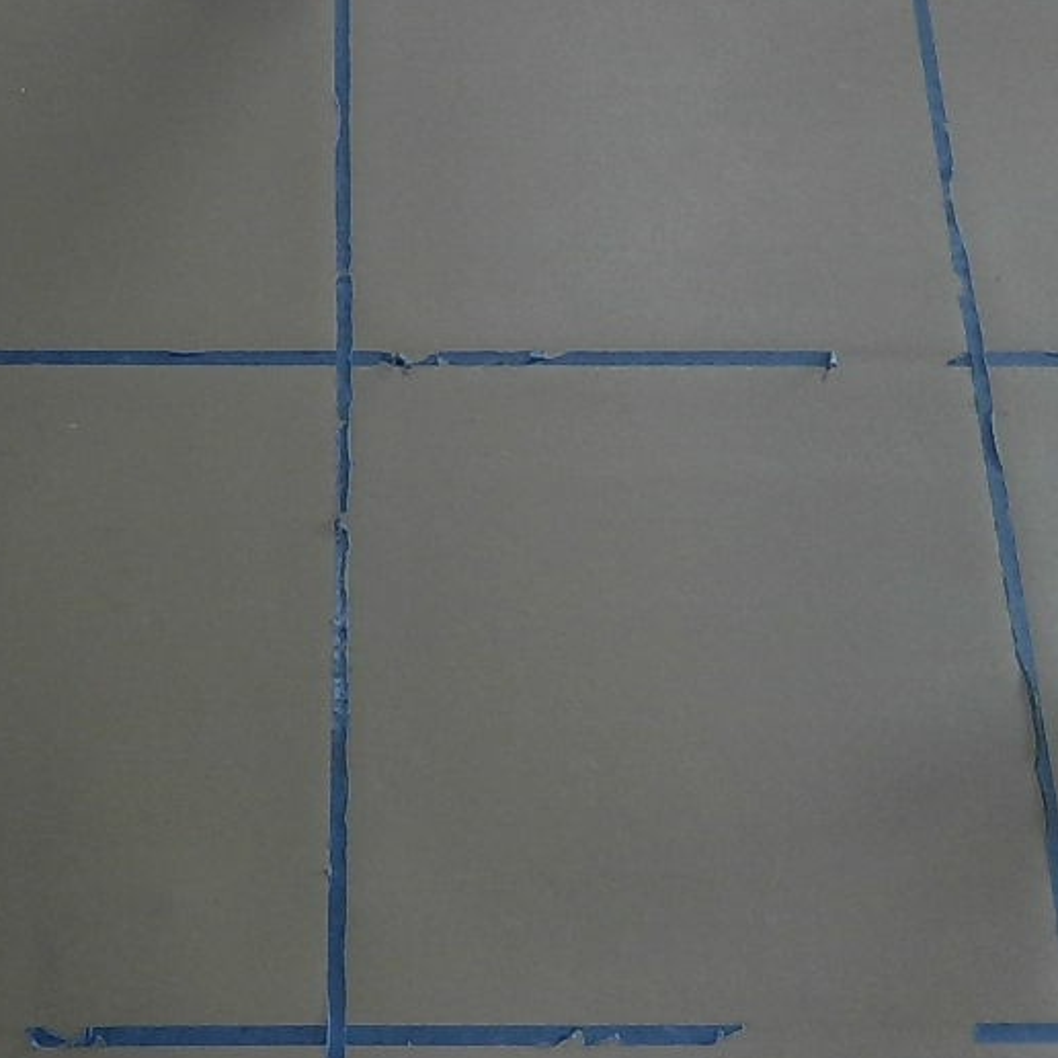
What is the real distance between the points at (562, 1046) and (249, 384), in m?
0.425
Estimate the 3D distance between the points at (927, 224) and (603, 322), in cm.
22.9
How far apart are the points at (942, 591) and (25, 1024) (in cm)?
57.3
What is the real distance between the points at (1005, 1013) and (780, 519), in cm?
29.6
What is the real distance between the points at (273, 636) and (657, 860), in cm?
24.9
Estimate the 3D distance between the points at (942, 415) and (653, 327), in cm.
18.6
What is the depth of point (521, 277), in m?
0.924
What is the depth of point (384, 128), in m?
0.961
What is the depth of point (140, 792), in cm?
80.2
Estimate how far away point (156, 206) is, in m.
0.936
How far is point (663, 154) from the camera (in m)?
0.951
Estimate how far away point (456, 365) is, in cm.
89.6
